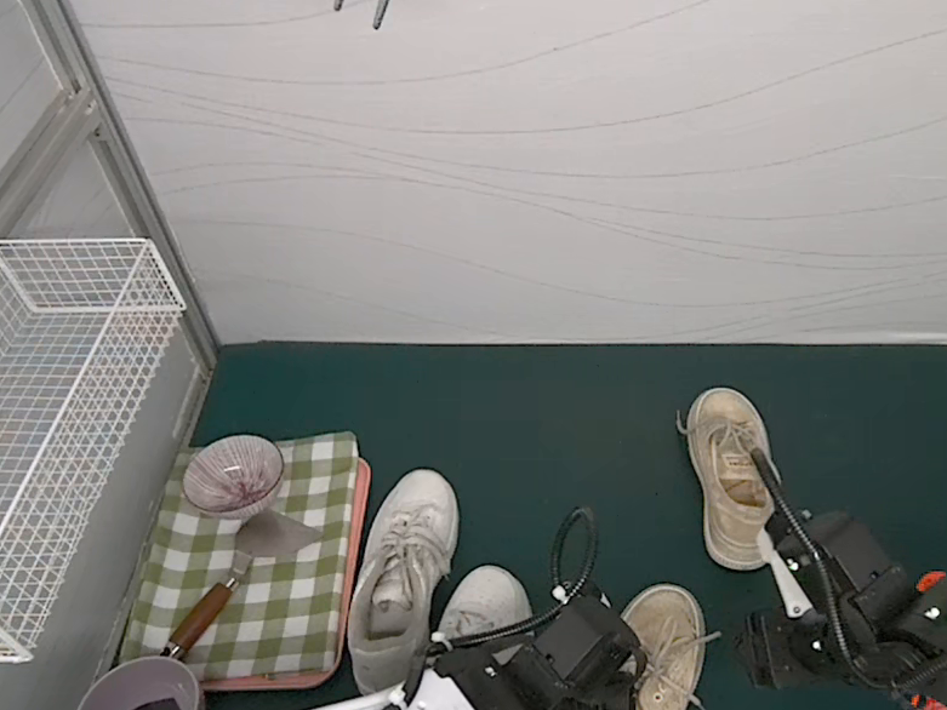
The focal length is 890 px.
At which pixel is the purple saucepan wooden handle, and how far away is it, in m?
(110, 703), 0.868 m
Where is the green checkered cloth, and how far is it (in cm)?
(287, 613), 97.5 cm
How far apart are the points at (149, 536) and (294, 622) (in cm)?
21.8
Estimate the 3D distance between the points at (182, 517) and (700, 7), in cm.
81.0
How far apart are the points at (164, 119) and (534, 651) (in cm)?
74.9
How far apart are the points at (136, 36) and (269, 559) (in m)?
0.573
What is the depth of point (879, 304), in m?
1.199
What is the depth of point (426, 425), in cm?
113.3
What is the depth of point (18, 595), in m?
0.596
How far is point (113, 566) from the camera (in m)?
1.026
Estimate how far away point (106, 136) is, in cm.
97.3
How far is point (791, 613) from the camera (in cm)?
75.0
